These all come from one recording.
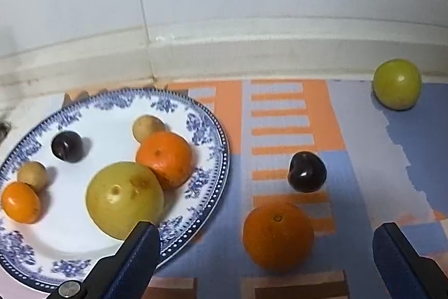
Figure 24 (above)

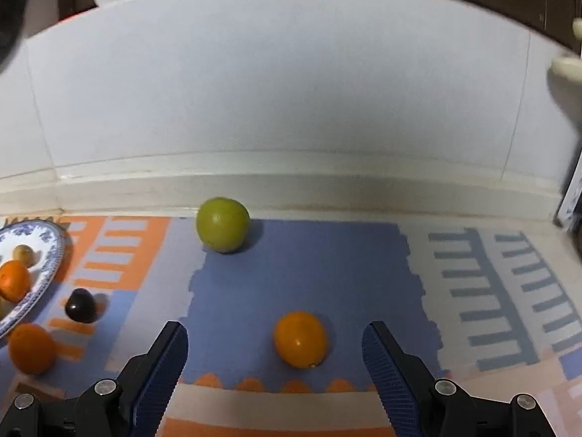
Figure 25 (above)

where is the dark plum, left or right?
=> left
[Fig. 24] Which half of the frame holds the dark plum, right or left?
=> right
